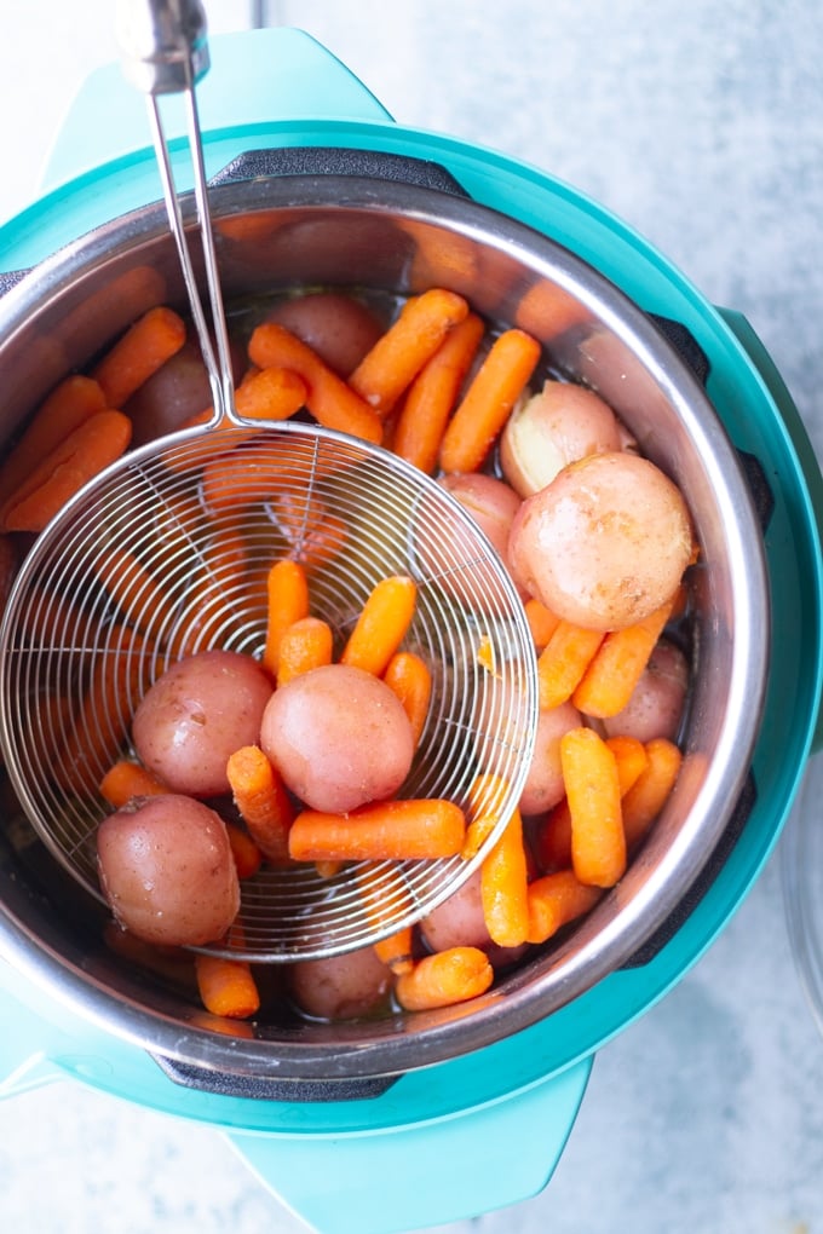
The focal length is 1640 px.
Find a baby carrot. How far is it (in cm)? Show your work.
Position in the image: (380, 831)
Edges: (289, 840), (464, 825)
Size in the image = √((464 - 289)² + (840 - 825)²) = 176 px
Real size ≈ 5.1 cm
Depth = focal length × real size / size in the image = 1640 × 5.1 / 176 = 47.5 cm
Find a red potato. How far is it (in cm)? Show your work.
Position in the image: (603, 541)
Edges: (525, 588), (679, 494)
Size in the image = √((679 - 525)² + (588 - 494)²) = 180 px
Real size ≈ 5.1 cm
Depth = focal length × real size / size in the image = 1640 × 5.1 / 180 = 46.5 cm
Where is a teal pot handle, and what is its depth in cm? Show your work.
Position in the image: (223, 98)
Edges: (57, 134), (345, 68)
Size in the image = √((345 - 57)² + (134 - 68)²) = 295 px
Real size ≈ 8.7 cm
Depth = focal length × real size / size in the image = 1640 × 8.7 / 295 = 48.4 cm
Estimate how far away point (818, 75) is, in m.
0.59
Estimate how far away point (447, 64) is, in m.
0.58
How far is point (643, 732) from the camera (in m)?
0.50
